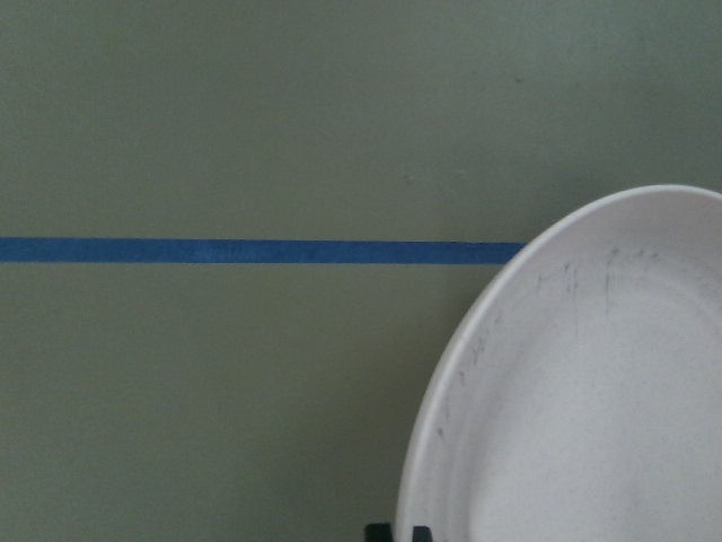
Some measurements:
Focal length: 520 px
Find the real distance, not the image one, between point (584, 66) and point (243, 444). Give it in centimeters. 22.6cm
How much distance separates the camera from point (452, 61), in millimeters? 233mm
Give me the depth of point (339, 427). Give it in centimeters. 21.9cm
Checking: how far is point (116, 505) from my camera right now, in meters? 0.205m
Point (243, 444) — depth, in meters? 0.213m
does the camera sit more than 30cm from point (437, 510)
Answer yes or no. no
